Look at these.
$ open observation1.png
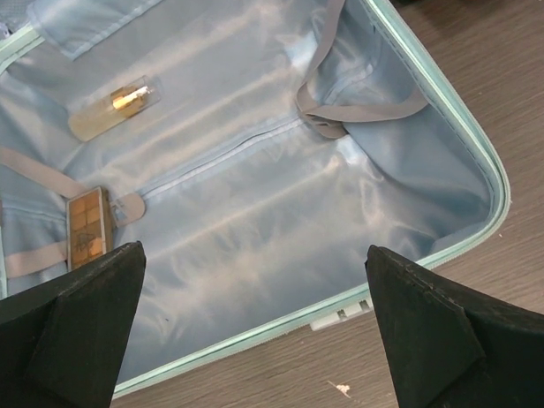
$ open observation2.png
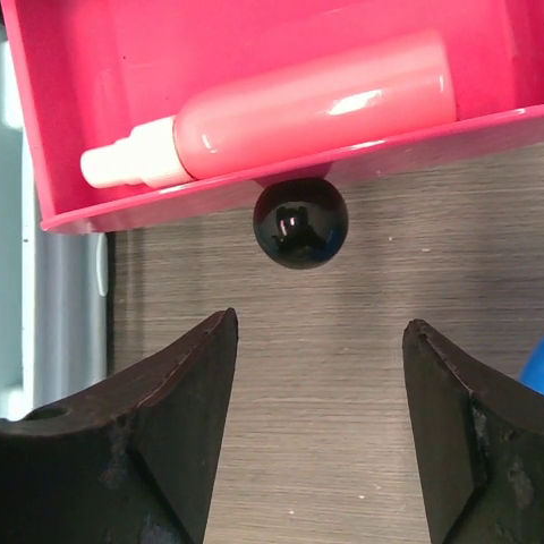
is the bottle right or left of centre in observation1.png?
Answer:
Left.
